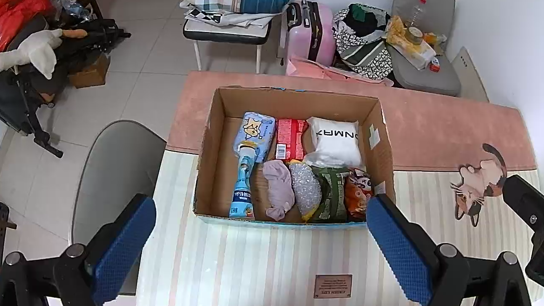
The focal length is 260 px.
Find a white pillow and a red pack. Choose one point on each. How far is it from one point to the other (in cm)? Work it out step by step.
White pillow: pixel (336, 140), depth ≈ 51.1 cm
Red pack: pixel (289, 129), depth ≈ 56.0 cm
Gap across the image ≈ 9.4 cm
Depth gap = 56.0 - 51.1 = 4.9 cm
Distance = √(gap across the image² + depth gap²) = √(9.4² + 4.9²) = 10.6 cm
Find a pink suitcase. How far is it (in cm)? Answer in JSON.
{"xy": [310, 39], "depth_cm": 116.9}
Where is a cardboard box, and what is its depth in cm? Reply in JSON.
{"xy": [93, 75], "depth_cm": 157.9}
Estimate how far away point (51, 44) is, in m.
1.158
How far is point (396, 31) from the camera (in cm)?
114.5
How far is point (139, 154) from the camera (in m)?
0.553
